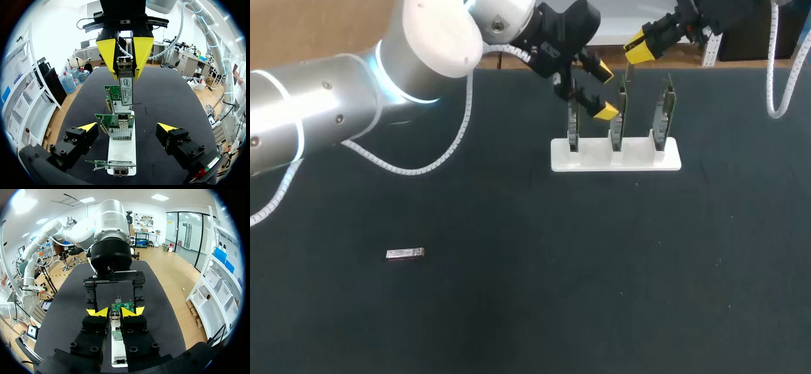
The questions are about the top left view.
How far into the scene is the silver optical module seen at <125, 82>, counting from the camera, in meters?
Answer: 0.110 m
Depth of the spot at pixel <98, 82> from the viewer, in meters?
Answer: 0.452 m
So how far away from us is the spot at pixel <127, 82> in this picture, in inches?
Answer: 4.3 in
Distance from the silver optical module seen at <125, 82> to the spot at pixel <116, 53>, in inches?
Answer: 1.7 in
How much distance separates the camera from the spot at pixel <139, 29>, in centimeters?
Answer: 9.1 cm
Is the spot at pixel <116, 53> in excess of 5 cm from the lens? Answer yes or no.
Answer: yes
